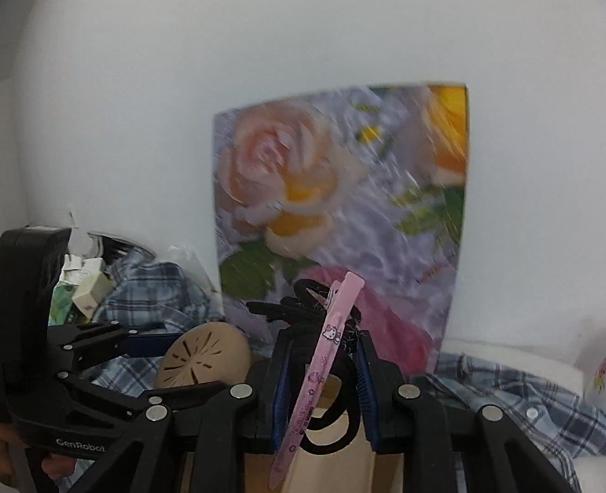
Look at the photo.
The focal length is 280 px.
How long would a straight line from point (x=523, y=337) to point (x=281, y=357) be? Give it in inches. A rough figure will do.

13 in.

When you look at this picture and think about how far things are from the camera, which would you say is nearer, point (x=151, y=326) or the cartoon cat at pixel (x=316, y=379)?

The cartoon cat at pixel (x=316, y=379).

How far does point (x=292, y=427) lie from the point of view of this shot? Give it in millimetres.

81 mm.

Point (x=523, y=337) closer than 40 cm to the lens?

Yes.

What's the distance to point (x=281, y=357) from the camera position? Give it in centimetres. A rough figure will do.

9 cm.

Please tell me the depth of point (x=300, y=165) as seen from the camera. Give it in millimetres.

274 mm.

